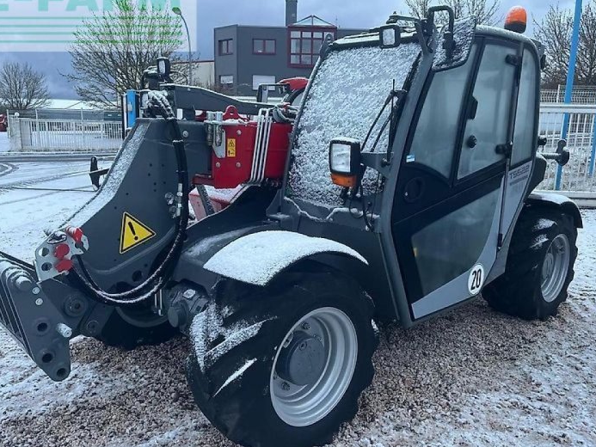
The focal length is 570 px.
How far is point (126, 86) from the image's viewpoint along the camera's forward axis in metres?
26.2

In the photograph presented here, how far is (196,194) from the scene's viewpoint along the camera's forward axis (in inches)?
169

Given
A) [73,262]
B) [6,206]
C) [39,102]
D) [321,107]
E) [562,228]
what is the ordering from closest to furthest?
[73,262]
[321,107]
[562,228]
[6,206]
[39,102]

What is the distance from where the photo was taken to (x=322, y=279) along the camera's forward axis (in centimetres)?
296

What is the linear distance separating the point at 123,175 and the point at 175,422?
1444 mm

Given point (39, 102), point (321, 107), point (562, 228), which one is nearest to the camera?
point (321, 107)

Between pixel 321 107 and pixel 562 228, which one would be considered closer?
pixel 321 107

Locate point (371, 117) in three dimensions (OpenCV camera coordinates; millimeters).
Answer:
(448, -643, 3443)

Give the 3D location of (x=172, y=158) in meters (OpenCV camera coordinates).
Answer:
(-0.75, -0.39, 3.42)

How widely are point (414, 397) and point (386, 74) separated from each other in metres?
2.01

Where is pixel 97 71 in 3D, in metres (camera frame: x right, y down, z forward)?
(-9.41, -7.13, 27.04)

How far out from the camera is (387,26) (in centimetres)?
326

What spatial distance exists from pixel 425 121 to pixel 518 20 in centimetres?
136

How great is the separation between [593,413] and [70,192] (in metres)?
10.6

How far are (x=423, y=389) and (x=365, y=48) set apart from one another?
7.42 ft

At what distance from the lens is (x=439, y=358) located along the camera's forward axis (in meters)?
4.07

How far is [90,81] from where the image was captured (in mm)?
27881

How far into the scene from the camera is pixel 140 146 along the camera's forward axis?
3.31 meters

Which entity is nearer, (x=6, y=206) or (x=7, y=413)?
(x=7, y=413)

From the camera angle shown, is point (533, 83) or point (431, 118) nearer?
point (431, 118)

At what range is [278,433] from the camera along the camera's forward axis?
9.23 feet

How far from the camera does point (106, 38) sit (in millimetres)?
26384

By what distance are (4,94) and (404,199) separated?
48544 mm
